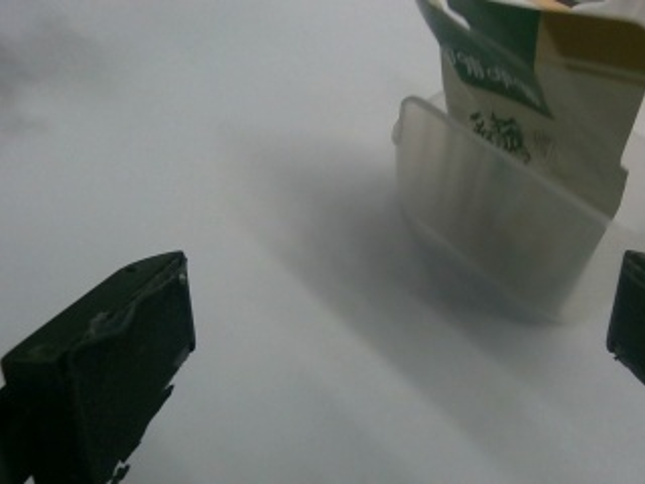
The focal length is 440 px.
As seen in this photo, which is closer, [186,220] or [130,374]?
[130,374]

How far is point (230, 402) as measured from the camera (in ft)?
0.687

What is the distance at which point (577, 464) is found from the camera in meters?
0.183

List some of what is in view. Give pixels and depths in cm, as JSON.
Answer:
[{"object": "tub", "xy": [579, 206], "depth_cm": 15.3}, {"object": "packet", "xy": [543, 91], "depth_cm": 12.3}]

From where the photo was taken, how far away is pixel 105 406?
6.6cm

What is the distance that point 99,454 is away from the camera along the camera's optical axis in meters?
0.065

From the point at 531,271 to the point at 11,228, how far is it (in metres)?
0.292

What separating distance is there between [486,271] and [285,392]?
0.124m

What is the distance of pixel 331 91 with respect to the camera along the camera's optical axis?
0.333 metres

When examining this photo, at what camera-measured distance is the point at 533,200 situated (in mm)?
171

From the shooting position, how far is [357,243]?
25.4 centimetres

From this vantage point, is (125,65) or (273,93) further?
(125,65)

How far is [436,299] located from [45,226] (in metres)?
0.231

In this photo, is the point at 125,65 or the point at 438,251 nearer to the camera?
the point at 438,251

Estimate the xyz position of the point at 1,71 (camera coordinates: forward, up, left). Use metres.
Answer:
(0.361, 0.132, 0.247)

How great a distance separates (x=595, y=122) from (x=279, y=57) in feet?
0.956

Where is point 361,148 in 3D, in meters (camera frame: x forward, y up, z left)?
(0.298, 0.064, -0.028)

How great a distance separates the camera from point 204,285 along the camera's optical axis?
0.245 metres
